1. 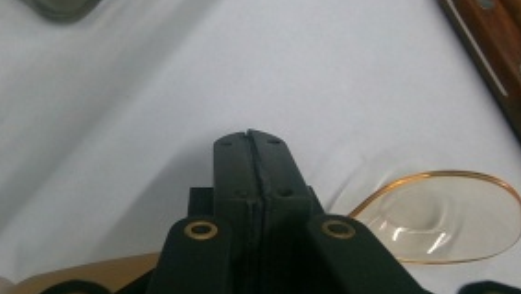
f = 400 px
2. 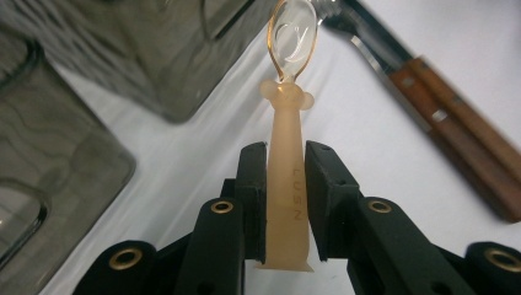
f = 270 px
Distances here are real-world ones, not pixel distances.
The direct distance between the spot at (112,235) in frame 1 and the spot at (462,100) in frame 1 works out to twelve centimetres.
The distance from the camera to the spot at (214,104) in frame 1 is twelve centimetres.
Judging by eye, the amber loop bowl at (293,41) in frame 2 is thirteen centimetres from the camera.
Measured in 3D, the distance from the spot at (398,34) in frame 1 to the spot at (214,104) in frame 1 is seven centimetres.
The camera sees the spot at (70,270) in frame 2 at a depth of twelve centimetres.
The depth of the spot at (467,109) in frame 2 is fifteen centimetres.
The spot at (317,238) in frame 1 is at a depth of seven centimetres.
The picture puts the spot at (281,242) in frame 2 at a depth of eight centimetres.
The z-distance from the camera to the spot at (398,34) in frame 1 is fifteen centimetres.
